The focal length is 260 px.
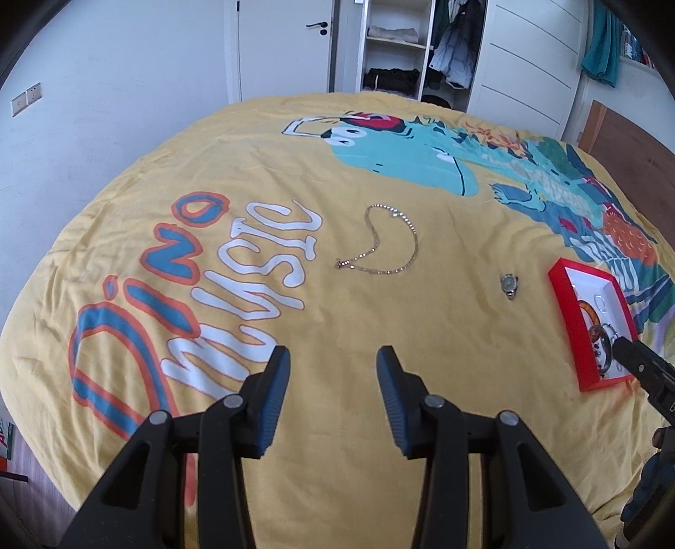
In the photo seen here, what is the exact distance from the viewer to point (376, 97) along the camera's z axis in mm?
864

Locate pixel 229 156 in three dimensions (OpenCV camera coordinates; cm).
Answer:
(-21.7, -26.3, 45.7)

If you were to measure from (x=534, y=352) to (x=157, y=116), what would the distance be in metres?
1.946

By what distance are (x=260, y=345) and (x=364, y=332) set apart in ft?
0.321

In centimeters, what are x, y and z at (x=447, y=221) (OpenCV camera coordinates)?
(17.2, -9.6, 36.2)

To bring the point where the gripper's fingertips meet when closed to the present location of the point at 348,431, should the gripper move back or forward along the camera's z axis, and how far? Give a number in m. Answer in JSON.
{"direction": "forward", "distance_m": 0.052}

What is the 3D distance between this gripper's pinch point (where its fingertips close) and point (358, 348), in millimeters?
108

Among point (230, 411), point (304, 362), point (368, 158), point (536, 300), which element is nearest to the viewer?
point (230, 411)

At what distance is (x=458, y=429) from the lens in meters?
0.062

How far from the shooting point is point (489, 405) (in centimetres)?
19.7

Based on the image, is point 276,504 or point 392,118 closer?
point 276,504

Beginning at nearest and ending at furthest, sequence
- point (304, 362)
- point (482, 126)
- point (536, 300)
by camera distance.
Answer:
point (304, 362)
point (536, 300)
point (482, 126)

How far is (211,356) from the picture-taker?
204 millimetres

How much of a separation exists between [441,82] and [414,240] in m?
1.507

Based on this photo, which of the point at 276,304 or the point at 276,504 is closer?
the point at 276,504

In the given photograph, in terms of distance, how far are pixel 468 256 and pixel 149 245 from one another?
44.5 cm

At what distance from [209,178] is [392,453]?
0.485 metres

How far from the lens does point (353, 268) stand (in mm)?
297

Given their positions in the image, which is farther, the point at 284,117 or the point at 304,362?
the point at 284,117

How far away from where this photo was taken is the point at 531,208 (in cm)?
42.7

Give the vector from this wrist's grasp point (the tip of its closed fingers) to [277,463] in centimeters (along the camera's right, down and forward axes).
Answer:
(-4.3, 10.0, 3.0)

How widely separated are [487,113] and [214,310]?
1682 mm

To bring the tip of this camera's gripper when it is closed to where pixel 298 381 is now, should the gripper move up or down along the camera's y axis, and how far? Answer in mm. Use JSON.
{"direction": "down", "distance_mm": 46}

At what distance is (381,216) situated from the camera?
0.360 m

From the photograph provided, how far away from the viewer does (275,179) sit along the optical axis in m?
0.392

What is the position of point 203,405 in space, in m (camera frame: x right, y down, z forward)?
(-0.106, 0.097, 0.174)

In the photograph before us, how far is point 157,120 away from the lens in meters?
1.093
